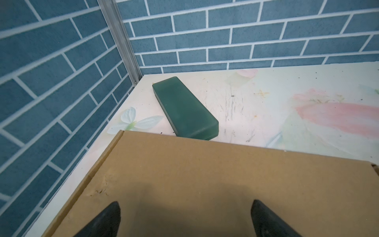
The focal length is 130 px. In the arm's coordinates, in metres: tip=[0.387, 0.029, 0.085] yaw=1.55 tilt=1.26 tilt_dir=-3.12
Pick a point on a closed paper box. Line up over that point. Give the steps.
Closed paper box: pixel (205, 174)
Where the gripper would land: (186, 217)
Gap right in the picture ~ 0.019 m
Gap up in the picture ~ 0.034 m
Picture right, in the arm's axes = (cos(yaw), sin(yaw)) = (cos(1.55), sin(1.55)) = (0.021, 1.000)
Picture up, in the arm's axes = (-sin(yaw), cos(yaw)) = (-1.000, 0.021)
Move = gap right * picture right + gap up * picture up = 0.019 * (0.021, 1.000) + 0.034 * (-1.000, 0.021) = (-0.034, 0.020) m
New position = tip + move = (0.387, 0.029) + (-0.034, 0.020) = (0.353, 0.049) m
Length of the move = sqrt((-0.034)**2 + 0.020**2) = 0.039 m
Lined up before the move (within 0.02 m)? 0.039 >= 0.02, so no
